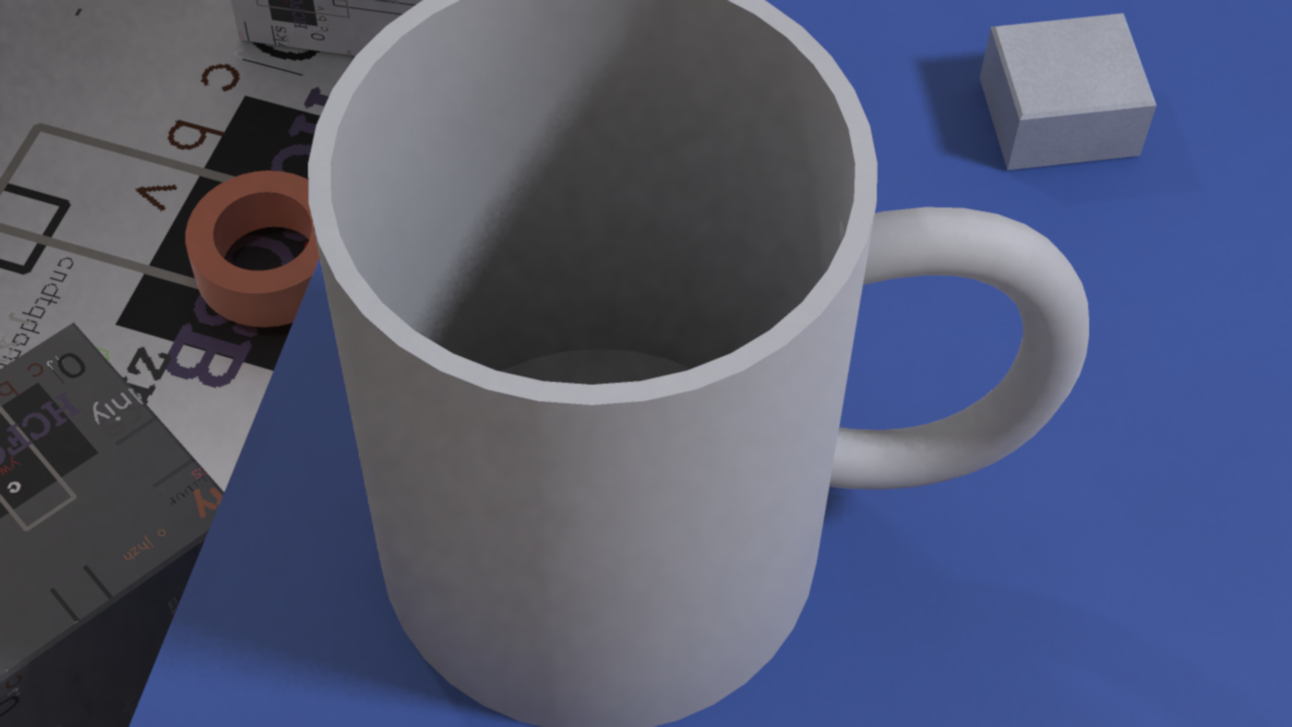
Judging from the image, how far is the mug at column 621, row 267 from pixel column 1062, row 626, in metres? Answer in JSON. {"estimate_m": 0.098}
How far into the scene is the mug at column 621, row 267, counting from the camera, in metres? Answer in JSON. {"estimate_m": 0.368}
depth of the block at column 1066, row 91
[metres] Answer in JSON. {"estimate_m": 0.408}
